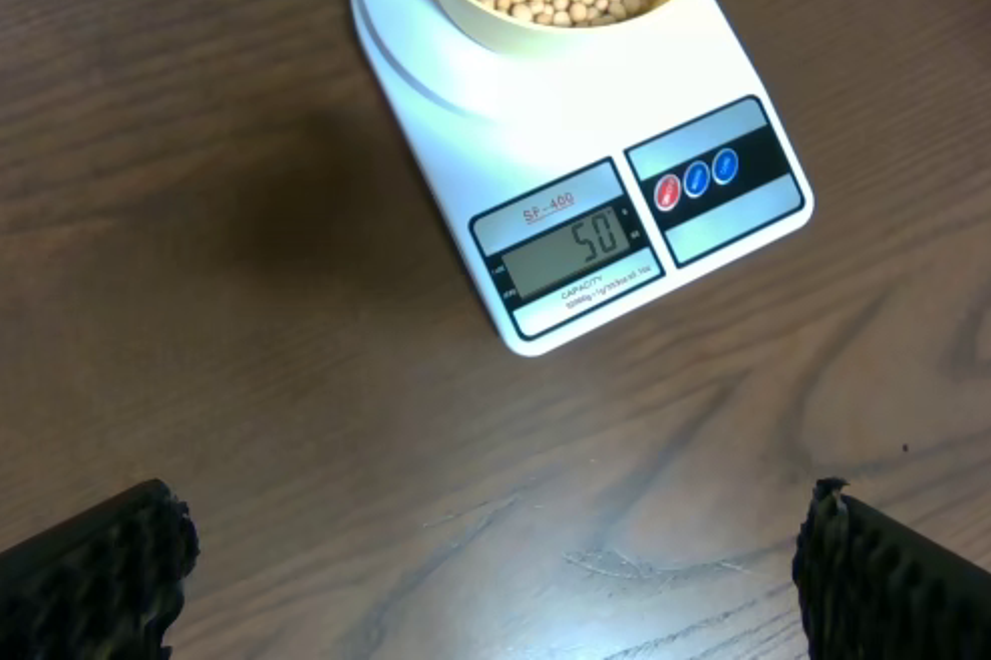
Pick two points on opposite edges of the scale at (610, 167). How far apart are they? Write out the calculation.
True span ≈ 15.1 cm
Edge pixels: (417, 162), (723, 17)
Span in pixels = sqrt((723 - 417)^2 + (162 - 17)^2) = 339 px
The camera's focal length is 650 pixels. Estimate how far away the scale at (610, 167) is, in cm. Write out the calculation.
Depth = focal length * true span / span in pixels = 650 * 15.1 / 339 = 29.0 cm
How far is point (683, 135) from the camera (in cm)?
27.8
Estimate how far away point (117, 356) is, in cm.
26.5
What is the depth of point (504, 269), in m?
0.265
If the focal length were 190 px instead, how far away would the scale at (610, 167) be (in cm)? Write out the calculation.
Depth = focal length * true span / span in pixels = 190 * 15.1 / 339 = 8.5 cm
